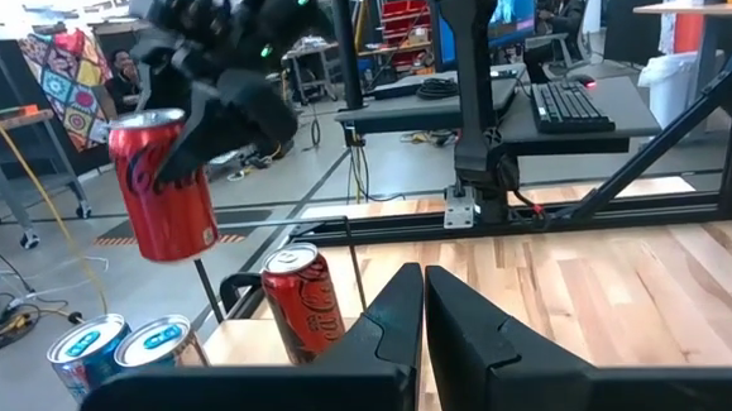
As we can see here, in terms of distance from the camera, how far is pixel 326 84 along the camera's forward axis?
5.57 metres

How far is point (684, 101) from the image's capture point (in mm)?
2762

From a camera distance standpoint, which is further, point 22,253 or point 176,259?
point 22,253

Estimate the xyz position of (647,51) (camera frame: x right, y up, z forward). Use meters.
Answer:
(2.748, 1.504, 3.839)

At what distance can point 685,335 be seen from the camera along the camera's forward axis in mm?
421

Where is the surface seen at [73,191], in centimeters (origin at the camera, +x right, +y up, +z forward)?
(-270.2, 12.7, 389.4)

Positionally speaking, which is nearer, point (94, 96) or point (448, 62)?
point (448, 62)

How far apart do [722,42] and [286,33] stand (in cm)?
332.7

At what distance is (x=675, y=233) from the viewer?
587mm

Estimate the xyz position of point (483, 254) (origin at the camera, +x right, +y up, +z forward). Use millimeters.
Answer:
(186, -78, 639)

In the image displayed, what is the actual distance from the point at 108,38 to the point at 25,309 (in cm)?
352.0

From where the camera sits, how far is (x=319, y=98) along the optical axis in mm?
5814

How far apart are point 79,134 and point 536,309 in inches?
219.78

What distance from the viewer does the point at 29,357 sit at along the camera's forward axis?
6.847 feet

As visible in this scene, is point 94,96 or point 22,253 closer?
point 22,253

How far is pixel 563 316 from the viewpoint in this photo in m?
0.48

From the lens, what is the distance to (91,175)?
16.512 feet

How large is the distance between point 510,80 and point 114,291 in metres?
2.50

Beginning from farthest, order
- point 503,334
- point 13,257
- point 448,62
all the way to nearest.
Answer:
point 13,257 → point 448,62 → point 503,334

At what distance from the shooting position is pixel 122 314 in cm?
226.8

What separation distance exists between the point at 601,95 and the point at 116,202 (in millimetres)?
4251

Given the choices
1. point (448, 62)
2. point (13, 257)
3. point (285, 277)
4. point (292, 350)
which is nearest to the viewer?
point (285, 277)

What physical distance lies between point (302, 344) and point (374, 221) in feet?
1.29
